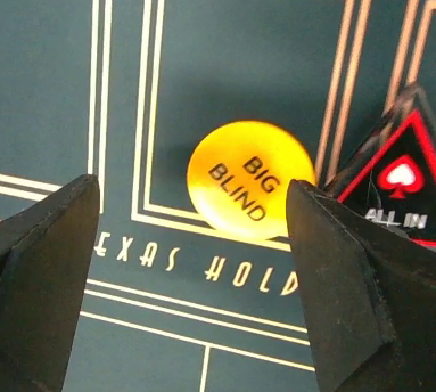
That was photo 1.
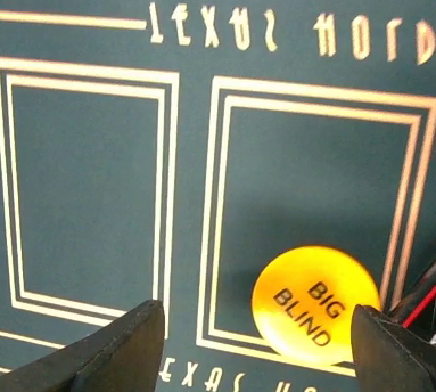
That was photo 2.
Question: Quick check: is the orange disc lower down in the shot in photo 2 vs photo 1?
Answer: yes

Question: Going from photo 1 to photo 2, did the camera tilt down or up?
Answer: up

